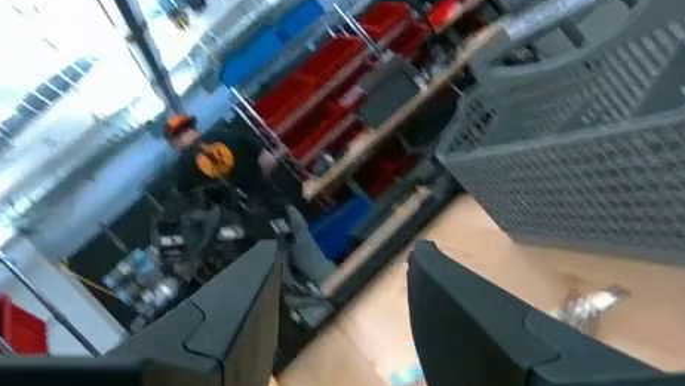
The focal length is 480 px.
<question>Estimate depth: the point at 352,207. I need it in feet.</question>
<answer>Estimated at 11.4 feet.</answer>
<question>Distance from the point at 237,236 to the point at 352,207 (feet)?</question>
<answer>I get 9.4 feet.</answer>
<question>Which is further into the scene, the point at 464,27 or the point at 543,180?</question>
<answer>The point at 464,27 is the farther one.</answer>
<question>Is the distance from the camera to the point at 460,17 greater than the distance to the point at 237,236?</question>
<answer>yes</answer>
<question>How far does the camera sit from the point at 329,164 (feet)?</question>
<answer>About 12.6 feet.</answer>
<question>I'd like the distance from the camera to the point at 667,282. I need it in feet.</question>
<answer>1.2 feet, roughly.</answer>
